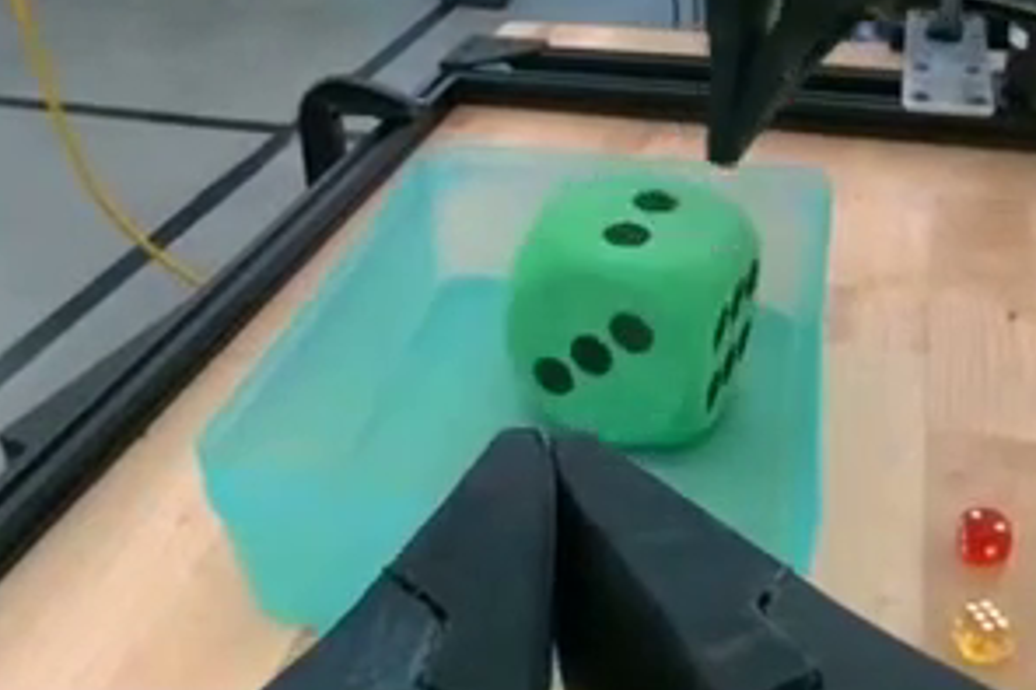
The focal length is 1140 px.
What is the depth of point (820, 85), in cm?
72.7
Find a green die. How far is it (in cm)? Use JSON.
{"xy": [691, 204], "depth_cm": 42.0}
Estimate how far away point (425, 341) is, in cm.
49.8
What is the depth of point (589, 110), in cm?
72.9
